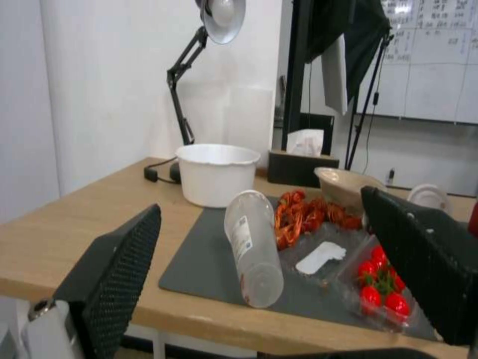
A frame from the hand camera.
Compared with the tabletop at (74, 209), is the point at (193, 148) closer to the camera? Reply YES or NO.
NO
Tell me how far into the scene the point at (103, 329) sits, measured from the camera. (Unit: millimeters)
75mm
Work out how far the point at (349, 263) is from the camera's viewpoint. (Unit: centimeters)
36.0cm
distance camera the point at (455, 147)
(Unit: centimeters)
275.4cm
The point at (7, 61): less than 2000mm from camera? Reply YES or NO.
YES
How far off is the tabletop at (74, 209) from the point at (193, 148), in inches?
12.1in
